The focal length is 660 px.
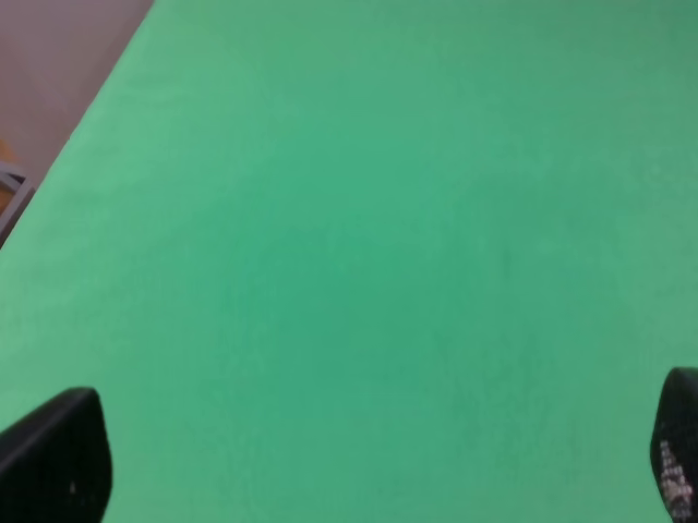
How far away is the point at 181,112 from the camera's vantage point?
47.0 cm

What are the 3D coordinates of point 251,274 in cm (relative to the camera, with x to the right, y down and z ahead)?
(-5.8, 1.0, 40.2)

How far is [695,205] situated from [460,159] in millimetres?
154

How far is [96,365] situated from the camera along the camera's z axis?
0.37m

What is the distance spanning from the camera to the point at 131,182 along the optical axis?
1.429 ft

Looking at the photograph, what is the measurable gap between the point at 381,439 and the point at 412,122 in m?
0.23

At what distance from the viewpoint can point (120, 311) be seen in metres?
0.39

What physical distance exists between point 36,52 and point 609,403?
85.3 centimetres

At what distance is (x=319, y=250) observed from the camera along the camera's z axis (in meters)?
0.41

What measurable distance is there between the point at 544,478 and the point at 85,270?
0.28 meters

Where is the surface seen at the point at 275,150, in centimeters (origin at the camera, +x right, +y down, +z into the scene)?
(-4.9, -7.3, 45.4)

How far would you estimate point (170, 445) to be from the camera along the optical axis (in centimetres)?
34.7

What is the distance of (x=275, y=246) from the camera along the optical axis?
0.41 metres

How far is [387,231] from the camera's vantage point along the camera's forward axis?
0.42 m

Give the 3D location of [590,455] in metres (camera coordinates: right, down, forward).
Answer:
(0.127, 0.103, 0.349)

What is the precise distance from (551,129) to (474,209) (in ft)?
0.31

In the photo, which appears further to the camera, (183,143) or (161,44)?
(161,44)

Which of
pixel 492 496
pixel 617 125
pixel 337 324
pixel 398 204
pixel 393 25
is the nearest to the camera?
pixel 492 496

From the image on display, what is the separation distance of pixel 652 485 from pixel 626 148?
0.23 m

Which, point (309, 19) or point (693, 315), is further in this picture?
point (309, 19)

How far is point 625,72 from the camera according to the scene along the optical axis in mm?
503

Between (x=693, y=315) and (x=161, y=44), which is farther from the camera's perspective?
(x=161, y=44)

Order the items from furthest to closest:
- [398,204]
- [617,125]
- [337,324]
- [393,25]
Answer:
[393,25]
[617,125]
[398,204]
[337,324]
